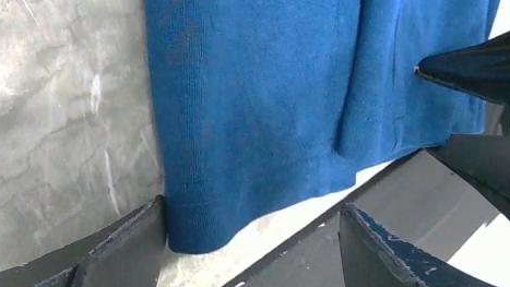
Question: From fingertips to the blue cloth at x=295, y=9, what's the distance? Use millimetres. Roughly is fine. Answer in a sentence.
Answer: I estimate 75 millimetres.

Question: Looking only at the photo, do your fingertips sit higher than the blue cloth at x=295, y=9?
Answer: No.

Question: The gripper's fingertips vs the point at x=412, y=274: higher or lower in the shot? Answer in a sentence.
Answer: In the shot, the gripper's fingertips appear higher than the point at x=412, y=274.

